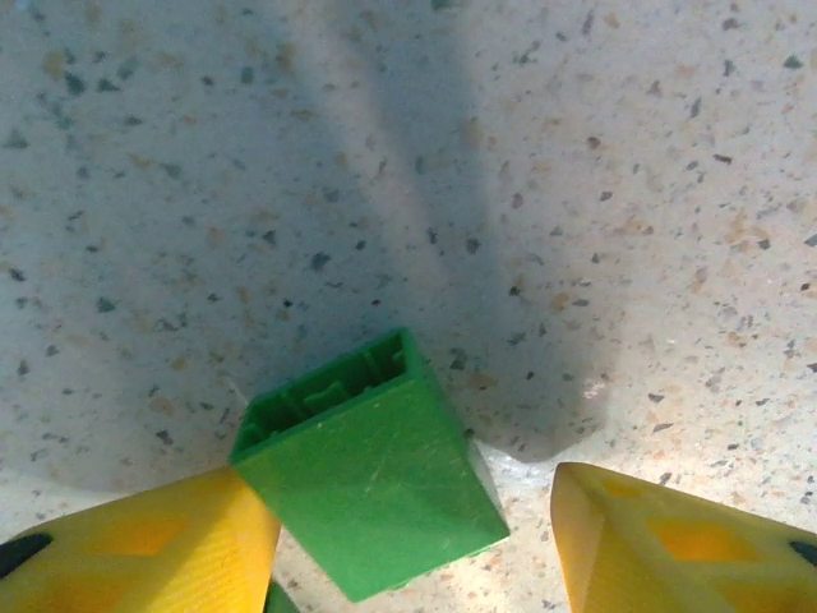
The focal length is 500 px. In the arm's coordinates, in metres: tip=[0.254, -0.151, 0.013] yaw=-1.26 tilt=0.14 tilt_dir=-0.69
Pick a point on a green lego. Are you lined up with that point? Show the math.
Green lego: at (359, 454)
Spot straight below the gripper: (415, 488)
Gap right in the image ≈ -0.009 m
Gap up in the image ≈ 0.018 m
Image right, in the arm's axes = (cos(yaw), sin(yaw)) = (cos(-1.26), sin(-1.26)) = (0.306, -0.952)
Image up, in the arm's axes = (-sin(yaw), cos(yaw)) = (0.952, 0.306)
Move = gap right × image right + gap up × image up = -0.009 × (0.306, -0.952) + 0.018 × (0.952, 0.306) = (0.014, 0.014) m
Goal = tip + move = (0.254, -0.151) + (0.014, 0.014) = (0.268, -0.137) m
Length of the move = √(0.014² + 0.014²) = 0.01980 m
Lined up (within 0.02 m)? 0.01980 < 0.02, so yes
